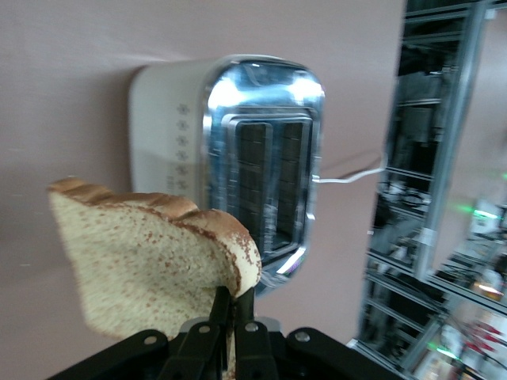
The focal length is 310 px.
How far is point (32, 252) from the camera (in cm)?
33.8
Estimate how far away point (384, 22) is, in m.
0.674
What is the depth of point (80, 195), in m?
0.175
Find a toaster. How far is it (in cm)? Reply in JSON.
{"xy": [224, 131], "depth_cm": 25.1}
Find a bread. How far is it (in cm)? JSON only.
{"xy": [150, 256], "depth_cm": 16.5}
